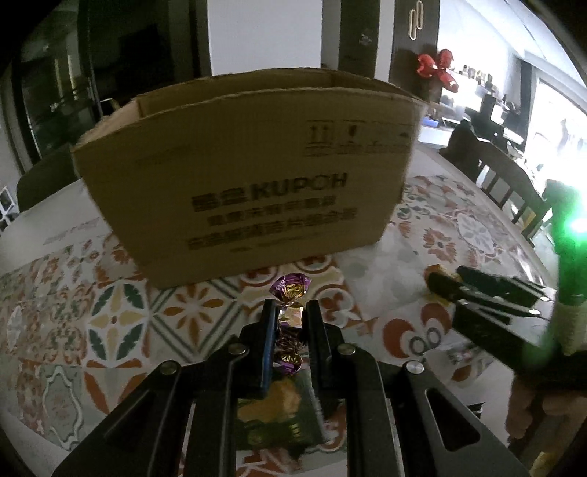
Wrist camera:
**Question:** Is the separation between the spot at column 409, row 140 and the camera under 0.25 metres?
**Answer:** Yes.

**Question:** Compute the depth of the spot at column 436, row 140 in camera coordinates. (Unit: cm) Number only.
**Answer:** 190.8

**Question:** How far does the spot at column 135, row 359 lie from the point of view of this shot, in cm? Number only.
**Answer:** 14.0

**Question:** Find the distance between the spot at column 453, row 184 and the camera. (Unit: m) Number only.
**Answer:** 0.320

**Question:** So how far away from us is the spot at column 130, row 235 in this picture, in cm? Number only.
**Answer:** 12.7

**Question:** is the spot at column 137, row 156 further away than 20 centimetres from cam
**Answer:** No.

